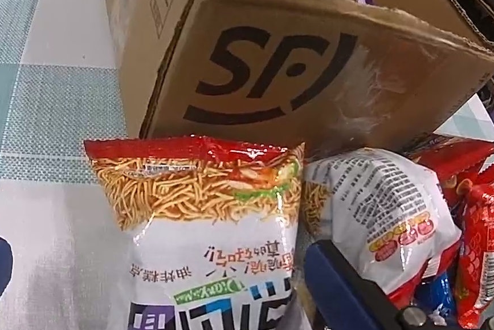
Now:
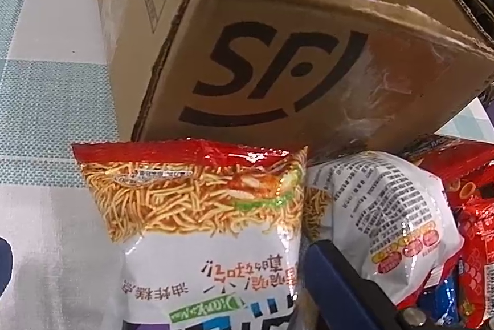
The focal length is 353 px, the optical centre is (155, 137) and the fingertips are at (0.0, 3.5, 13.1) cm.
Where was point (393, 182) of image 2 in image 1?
[388, 175]
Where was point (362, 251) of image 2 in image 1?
[360, 242]
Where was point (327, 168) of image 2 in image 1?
[325, 163]
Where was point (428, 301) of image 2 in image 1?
[425, 291]
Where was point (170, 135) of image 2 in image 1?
[175, 132]
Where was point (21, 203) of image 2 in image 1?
[35, 198]
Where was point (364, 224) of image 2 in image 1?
[361, 215]
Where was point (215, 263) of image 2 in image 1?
[217, 248]
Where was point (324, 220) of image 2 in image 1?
[323, 213]
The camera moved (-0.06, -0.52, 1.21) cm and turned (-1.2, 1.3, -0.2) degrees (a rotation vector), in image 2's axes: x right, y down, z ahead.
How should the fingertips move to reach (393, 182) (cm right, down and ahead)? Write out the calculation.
In image 1: (388, 175)
Lens distortion: too large to triangulate
Depth ≈ 13.8 cm
Right of the camera ≈ 11.3 cm
Down from the camera ≈ 2.1 cm
From the fingertips = (right, down, depth) - fingertips = (11.3, 2.1, 13.8) - (0.0, 3.5, 13.1) = (11.3, -1.4, 0.7) cm
Between the fingers? no
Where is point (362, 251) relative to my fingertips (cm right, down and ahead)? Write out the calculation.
In image 1: (360, 242)
Lens distortion: too large to triangulate
Depth ≈ 13.7 cm
Right of the camera ≈ 9.6 cm
Down from the camera ≈ 5.3 cm
From the fingertips = (right, down, depth) - fingertips = (9.6, 5.3, 13.7) - (0.0, 3.5, 13.1) = (9.6, 1.8, 0.6) cm
Between the fingers? no
